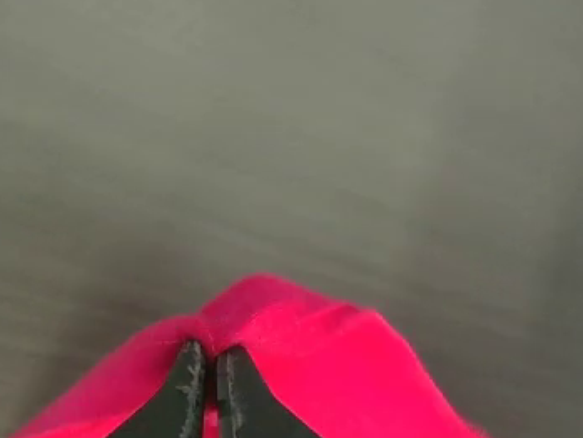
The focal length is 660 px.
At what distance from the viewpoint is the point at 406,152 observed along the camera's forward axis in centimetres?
49.0

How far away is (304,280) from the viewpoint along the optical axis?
1.467 ft

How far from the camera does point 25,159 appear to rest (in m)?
0.364

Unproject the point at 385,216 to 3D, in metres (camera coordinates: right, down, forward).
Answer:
(0.066, -0.001, 0.479)

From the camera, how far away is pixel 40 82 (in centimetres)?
37.0

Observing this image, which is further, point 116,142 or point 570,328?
point 570,328

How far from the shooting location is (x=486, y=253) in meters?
0.523

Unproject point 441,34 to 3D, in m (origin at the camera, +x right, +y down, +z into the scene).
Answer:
(0.109, -0.135, 0.507)

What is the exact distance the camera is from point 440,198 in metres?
0.503

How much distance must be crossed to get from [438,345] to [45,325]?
287mm

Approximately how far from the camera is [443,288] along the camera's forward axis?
50.3 cm

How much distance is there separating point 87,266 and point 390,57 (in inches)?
10.19

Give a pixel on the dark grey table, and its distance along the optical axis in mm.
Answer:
(197, 122), 414 mm

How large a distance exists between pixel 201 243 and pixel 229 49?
12.5 centimetres

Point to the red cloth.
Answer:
(321,356)

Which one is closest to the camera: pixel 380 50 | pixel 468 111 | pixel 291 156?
pixel 291 156

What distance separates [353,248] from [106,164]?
7.11 inches

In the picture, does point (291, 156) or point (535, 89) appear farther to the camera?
point (535, 89)

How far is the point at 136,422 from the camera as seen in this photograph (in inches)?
3.68
